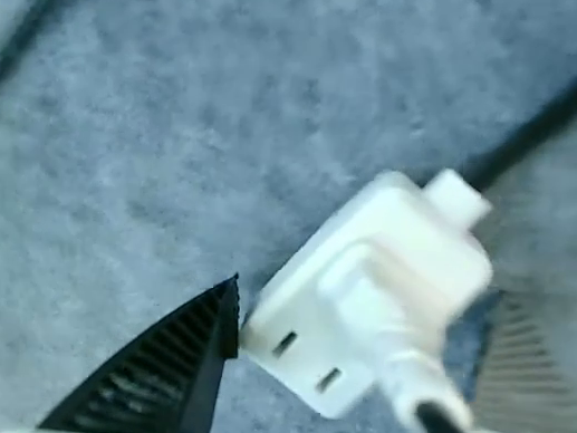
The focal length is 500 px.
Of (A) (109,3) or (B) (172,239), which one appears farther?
(B) (172,239)

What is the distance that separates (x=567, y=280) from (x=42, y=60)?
0.139 meters

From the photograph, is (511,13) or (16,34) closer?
(511,13)

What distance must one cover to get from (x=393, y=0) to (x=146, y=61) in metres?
0.059

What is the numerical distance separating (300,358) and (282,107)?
0.058 m

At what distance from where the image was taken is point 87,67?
0.126 metres

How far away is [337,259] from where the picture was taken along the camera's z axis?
10.5 cm

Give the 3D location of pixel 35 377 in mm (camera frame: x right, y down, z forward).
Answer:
(-97, 62, 189)

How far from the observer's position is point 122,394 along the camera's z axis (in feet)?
0.289

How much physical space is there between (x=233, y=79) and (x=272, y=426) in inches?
4.36

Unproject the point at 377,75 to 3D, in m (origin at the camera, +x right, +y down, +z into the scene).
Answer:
(0.019, -0.030, 0.108)

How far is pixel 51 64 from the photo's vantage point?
12.9 cm

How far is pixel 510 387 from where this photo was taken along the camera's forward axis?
0.297 feet

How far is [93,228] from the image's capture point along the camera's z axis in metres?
0.149

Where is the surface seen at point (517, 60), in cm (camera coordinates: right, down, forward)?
(4.4, -3.0, 10.1)

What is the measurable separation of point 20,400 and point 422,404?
183mm

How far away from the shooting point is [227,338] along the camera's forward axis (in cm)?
11.8

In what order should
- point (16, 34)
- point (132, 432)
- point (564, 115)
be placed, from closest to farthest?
point (132, 432) < point (564, 115) < point (16, 34)

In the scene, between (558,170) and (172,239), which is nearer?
(558,170)

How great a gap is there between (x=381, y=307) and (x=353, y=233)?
0.018 m

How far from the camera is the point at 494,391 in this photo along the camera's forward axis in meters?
0.090

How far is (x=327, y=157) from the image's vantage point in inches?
4.69

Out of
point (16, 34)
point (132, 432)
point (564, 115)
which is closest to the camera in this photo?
point (132, 432)
